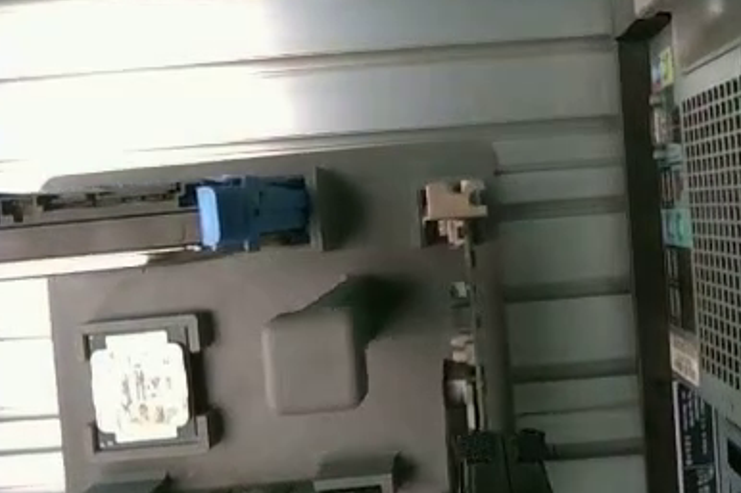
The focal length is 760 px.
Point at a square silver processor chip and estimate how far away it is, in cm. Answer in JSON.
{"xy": [139, 371], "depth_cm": 34.8}
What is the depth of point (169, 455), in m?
0.353
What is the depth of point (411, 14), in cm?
37.3
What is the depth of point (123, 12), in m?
0.370
